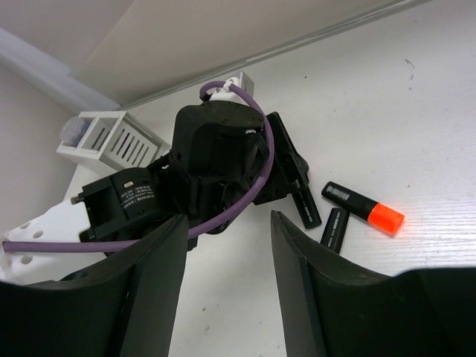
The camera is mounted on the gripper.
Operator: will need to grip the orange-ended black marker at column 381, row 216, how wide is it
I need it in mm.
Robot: 25 mm
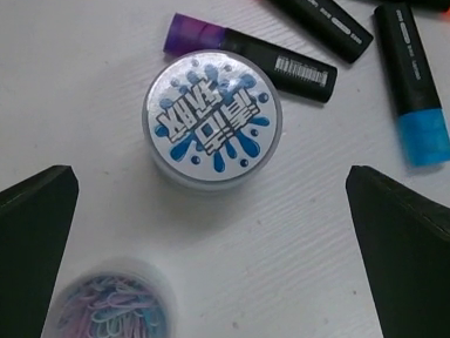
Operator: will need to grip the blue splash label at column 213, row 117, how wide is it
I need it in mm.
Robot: 61 mm
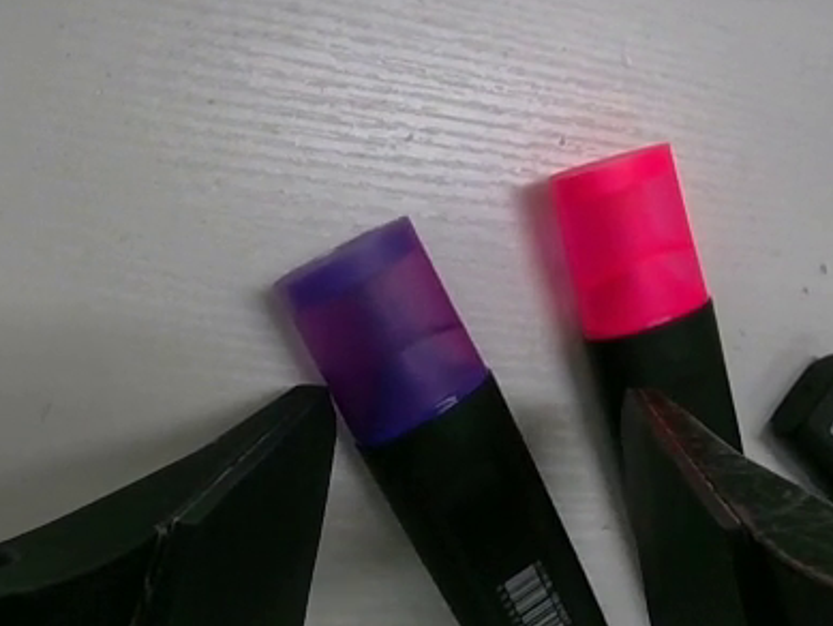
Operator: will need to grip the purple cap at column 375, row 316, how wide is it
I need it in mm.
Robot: 25 mm
